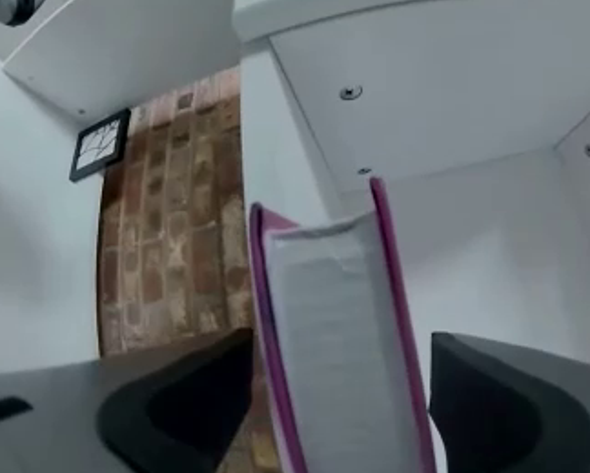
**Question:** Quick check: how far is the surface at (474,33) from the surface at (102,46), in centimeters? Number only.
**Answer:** 51.9

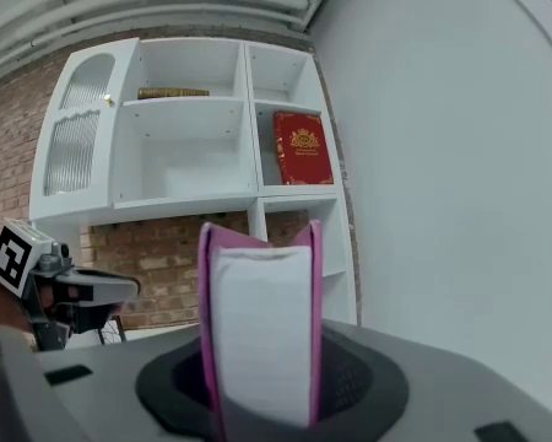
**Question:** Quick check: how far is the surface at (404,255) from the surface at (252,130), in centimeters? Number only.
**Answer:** 78.1

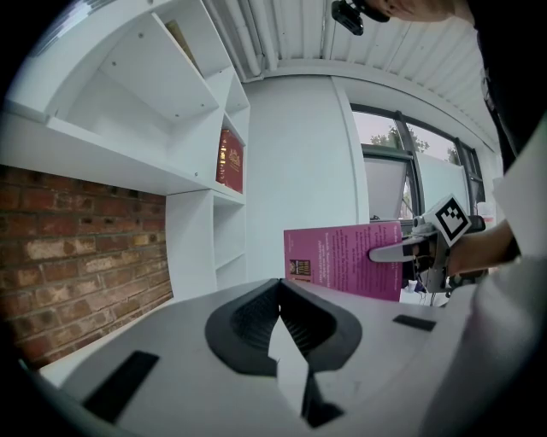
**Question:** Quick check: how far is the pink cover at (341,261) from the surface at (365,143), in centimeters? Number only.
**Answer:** 157.7

